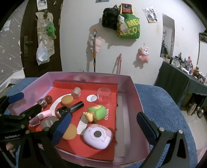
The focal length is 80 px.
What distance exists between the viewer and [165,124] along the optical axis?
15.2 centimetres

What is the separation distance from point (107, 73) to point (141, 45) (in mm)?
1131

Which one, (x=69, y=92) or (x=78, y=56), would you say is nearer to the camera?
(x=69, y=92)

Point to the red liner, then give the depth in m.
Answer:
[114, 103], 0.220 m

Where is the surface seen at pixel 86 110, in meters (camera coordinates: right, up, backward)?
(-0.046, -0.056, -0.201)

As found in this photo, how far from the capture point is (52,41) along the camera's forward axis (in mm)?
851

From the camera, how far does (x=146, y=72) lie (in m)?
1.213

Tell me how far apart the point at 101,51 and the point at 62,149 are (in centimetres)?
124.6

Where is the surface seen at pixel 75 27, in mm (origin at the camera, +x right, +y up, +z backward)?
(-446, 1008, -920)

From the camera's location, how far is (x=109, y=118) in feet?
0.590

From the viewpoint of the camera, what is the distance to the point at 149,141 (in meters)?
0.063

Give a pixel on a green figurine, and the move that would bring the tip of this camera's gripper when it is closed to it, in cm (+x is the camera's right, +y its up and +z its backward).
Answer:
(97, 113), offset (-1.3, -1.0, -2.2)

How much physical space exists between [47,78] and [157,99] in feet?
1.428

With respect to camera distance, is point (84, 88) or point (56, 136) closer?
point (56, 136)

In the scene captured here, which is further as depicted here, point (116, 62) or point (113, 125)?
point (116, 62)

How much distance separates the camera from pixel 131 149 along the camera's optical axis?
11.2cm

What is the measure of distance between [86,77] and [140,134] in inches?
8.60

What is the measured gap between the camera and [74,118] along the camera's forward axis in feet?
0.581

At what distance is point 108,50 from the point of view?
1.110m
